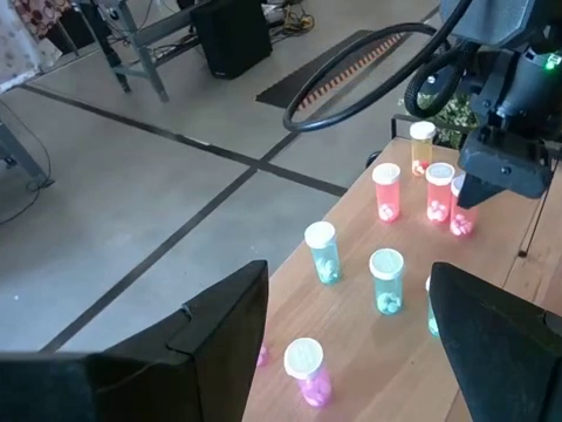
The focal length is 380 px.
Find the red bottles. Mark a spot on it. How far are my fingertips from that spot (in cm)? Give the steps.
Where the fingertips would meet: pixel (357, 280), depth: about 11.0 cm
Red bottles: pixel (440, 191), depth: about 38.3 cm
Forward = object depth - fingertip depth = 38.3 - 11.0 = 27.3 cm
Right of the fingertips: about 11.0 cm
Down from the fingertips: about -4.2 cm
Distance = sqrt(forward^2 + right^2 + down^2) = sqrt(27.3^2 + 11.0^2 + (-4.2)^2) = 29.7 cm
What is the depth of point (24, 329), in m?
1.641
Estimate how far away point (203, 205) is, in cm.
207.3
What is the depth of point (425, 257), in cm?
36.4
